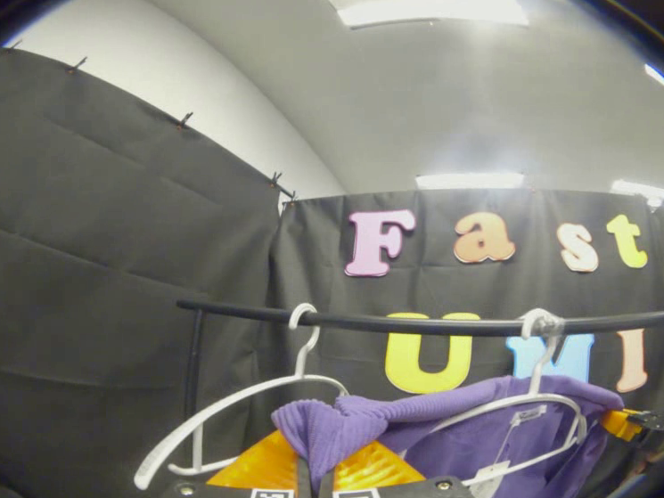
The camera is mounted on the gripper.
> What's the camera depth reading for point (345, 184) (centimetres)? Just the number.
277.0
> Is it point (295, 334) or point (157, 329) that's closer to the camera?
point (157, 329)
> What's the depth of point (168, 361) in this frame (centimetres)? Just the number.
71.5
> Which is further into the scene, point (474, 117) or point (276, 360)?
point (474, 117)
